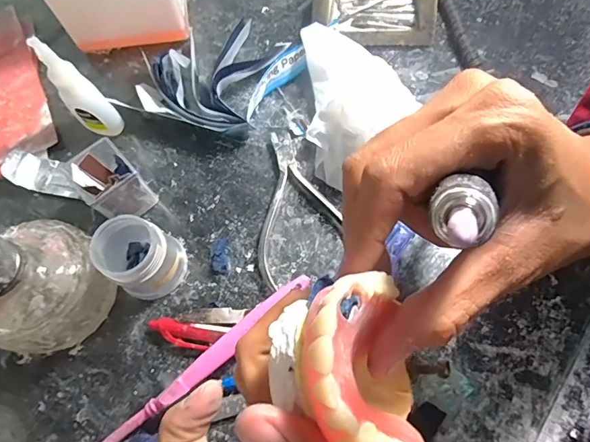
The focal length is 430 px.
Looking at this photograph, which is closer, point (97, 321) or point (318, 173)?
point (97, 321)

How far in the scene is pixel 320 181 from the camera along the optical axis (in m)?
0.312

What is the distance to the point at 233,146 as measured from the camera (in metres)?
0.325

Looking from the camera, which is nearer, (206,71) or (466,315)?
(466,315)

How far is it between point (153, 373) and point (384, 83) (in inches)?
9.73

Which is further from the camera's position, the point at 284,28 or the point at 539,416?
the point at 284,28

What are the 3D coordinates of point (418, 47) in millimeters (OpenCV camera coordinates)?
(102, -143, 346)

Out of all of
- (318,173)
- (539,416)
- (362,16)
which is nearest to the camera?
(539,416)

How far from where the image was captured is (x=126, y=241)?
0.935 ft

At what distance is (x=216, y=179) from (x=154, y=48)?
0.435 feet

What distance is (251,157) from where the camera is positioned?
0.321 metres

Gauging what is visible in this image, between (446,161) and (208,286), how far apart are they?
0.204 meters

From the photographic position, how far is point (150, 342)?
0.923 feet

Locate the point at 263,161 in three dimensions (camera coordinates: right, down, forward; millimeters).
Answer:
(-23, -44, 320)

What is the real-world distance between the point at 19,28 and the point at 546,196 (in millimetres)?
410

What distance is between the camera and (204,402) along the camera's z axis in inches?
5.54

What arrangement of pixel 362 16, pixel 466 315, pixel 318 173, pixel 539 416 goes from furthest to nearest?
pixel 362 16, pixel 318 173, pixel 539 416, pixel 466 315

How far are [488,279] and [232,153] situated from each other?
225 mm

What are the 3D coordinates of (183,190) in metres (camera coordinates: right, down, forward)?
(-0.080, -0.022, 0.316)

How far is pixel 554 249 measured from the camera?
0.468ft

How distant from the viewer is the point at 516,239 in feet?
0.449

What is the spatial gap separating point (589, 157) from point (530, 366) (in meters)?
0.173

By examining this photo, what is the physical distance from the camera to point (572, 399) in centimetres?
25.9
